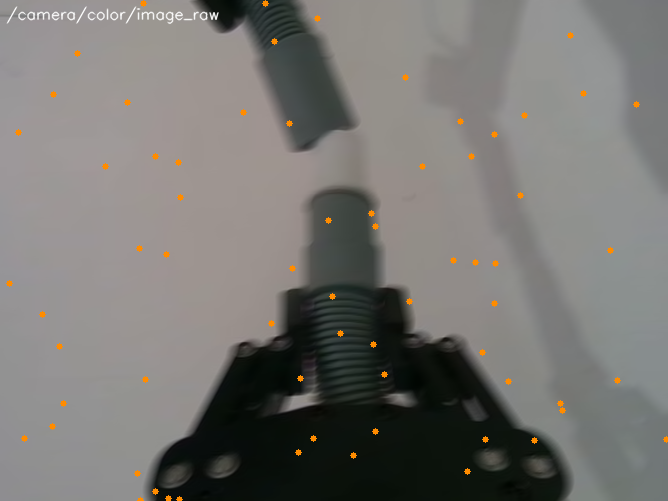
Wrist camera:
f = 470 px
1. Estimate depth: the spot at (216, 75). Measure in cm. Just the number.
33.2
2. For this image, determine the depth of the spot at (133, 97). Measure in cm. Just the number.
35.0
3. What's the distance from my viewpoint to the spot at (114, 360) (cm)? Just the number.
39.4
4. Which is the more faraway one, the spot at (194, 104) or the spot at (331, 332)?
spot at (194, 104)
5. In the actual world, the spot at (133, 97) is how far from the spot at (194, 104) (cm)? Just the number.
5.2
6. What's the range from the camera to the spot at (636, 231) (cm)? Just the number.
16.1
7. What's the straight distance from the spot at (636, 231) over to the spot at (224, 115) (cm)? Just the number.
27.0
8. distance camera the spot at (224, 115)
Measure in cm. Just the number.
33.7
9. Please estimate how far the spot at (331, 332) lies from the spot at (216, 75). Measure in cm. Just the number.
25.4
